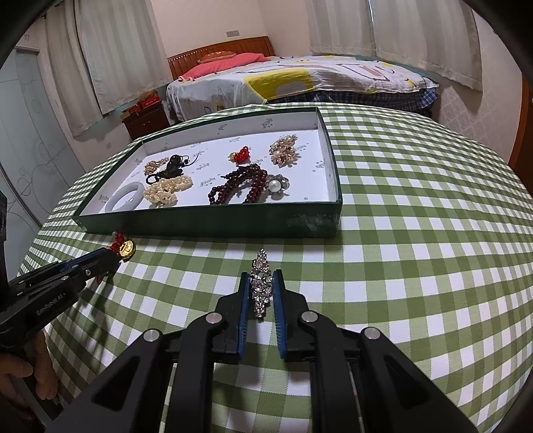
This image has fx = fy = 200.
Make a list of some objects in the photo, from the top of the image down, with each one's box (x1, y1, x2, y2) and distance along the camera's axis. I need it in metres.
red pillow: [198, 51, 236, 64]; 1.584 m
red pillow: [178, 53, 270, 81]; 1.527 m
brown wooden nightstand: [122, 102, 170, 140]; 1.696 m
black cord necklace: [146, 155, 199, 185]; 0.262 m
dark red bead bracelet: [208, 164, 267, 205]; 0.186 m
cream bead bracelet: [143, 176, 193, 207]; 0.204 m
white bangle: [105, 182, 145, 213]; 0.240 m

